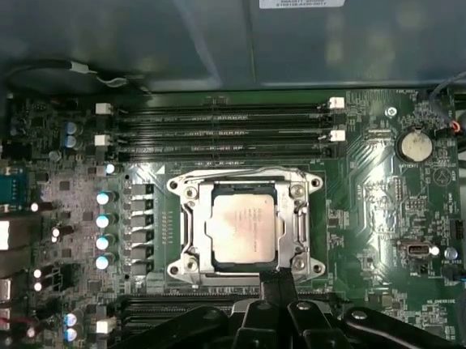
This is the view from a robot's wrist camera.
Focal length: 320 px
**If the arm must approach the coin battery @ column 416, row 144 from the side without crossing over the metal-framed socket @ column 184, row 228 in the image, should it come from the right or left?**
right

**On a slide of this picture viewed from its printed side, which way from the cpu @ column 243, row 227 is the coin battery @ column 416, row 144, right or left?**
right

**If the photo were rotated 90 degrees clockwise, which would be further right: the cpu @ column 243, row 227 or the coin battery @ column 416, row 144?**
the coin battery

